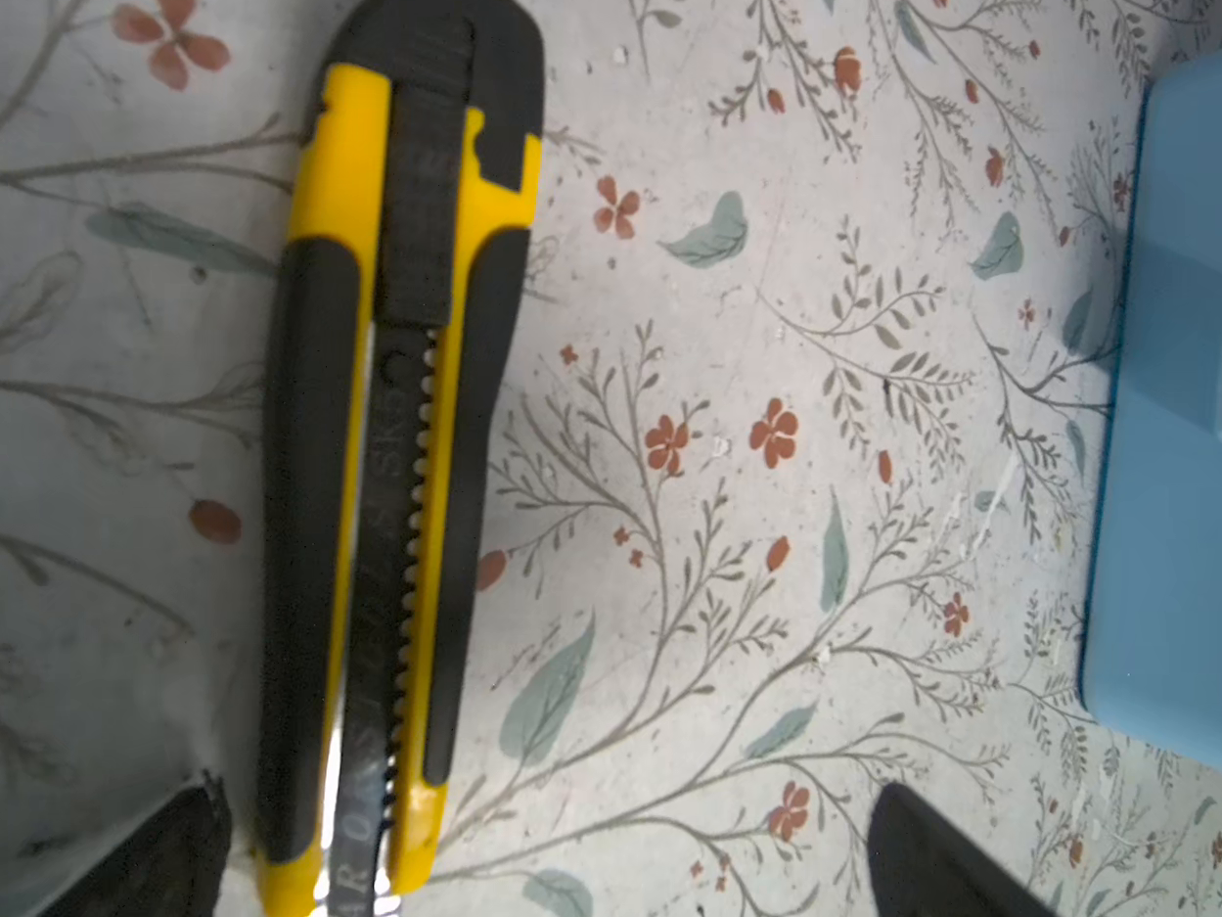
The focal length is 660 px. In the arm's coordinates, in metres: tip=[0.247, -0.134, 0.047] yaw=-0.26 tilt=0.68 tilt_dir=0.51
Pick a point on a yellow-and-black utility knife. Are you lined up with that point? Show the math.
Yellow-and-black utility knife: pixel (419, 171)
Going straight down, the gripper lands at: (466, 759)
Offset right in the picture ≈ -0.012 m
Offset up in the picture ≈ 0.090 m
Picture right, in the arm's axes = (cos(yaw), sin(yaw)) = (cos(-0.26), sin(-0.26)) = (0.966, -0.257)
Picture up, in the arm's axes = (-sin(yaw), cos(yaw)) = (0.257, 0.966)
Move = offset right × picture right + offset up × picture up = -0.012 × (0.966, -0.257) + 0.090 × (0.257, 0.966) = (0.012, 0.090) m
New position = tip + move = (0.247, -0.134) + (0.012, 0.090) = (0.259, -0.044) m
Length of the move = √(0.012² + 0.090²) = 0.091 m
Lined up (within 0.02 m)? 0.091 ≥ 0.02, so no
